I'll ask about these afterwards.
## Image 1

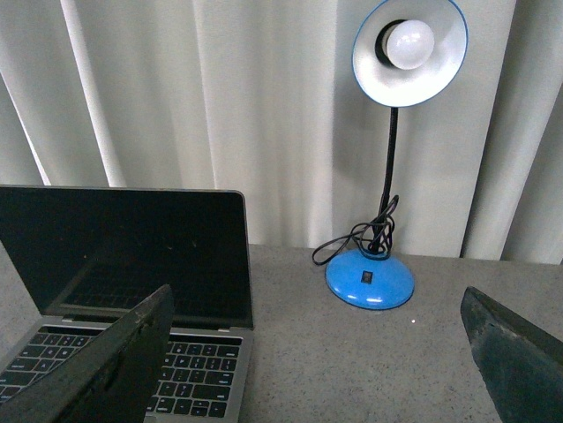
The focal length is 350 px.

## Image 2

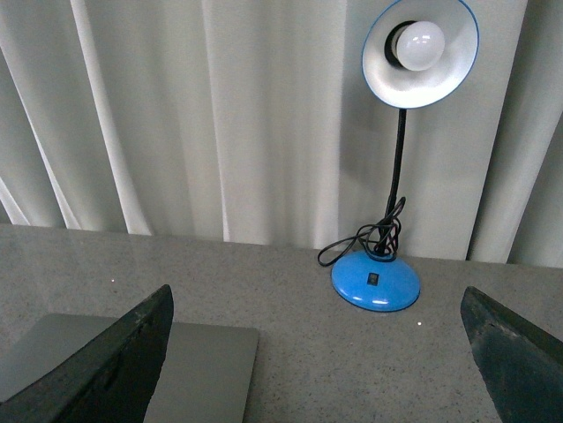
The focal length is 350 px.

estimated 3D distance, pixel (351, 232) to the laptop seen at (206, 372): 13 in
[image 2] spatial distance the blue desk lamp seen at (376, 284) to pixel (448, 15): 14 in
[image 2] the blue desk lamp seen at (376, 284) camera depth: 20 in
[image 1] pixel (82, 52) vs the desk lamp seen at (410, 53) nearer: the desk lamp seen at (410, 53)
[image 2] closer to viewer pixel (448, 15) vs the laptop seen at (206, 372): pixel (448, 15)
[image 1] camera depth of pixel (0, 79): 22 in
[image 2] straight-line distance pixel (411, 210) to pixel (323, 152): 7 in
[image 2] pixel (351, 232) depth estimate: 25 in
